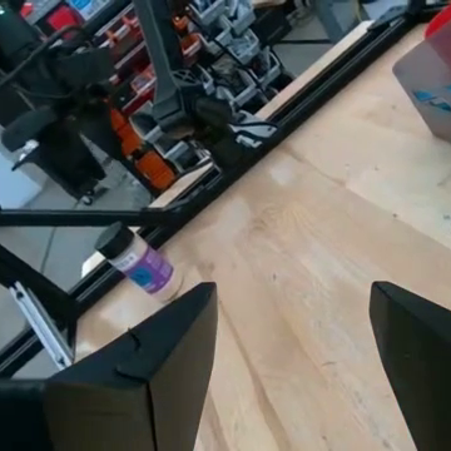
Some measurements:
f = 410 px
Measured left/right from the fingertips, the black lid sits seventeen centimetres left.
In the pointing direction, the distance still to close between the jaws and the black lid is thirty-five centimetres.
